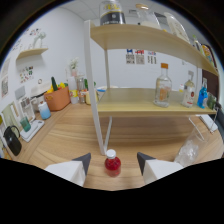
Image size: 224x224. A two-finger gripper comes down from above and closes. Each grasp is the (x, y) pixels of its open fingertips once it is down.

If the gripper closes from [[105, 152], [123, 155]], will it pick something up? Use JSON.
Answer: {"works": false, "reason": "blocked"}

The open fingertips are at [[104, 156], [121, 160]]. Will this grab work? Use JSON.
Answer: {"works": true}

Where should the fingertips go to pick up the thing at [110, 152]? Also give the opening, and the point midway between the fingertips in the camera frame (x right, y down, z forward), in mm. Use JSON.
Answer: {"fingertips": [[98, 161], [125, 159]], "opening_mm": 58, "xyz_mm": [-1, 102, 166]}

